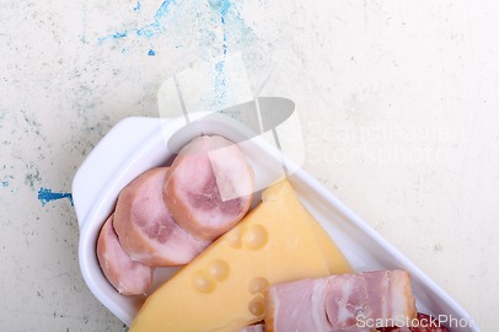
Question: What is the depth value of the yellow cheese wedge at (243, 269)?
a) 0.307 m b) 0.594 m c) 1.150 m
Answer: b) 0.594 m

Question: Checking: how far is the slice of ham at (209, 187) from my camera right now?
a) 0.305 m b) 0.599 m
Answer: b) 0.599 m

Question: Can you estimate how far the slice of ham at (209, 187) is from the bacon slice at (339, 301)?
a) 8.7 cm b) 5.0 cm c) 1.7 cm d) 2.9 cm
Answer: a) 8.7 cm

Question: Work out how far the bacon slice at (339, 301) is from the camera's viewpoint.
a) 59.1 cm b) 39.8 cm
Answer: a) 59.1 cm

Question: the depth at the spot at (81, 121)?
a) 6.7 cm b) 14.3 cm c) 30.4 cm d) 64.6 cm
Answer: d) 64.6 cm

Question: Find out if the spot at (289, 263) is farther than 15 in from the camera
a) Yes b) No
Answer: a) Yes

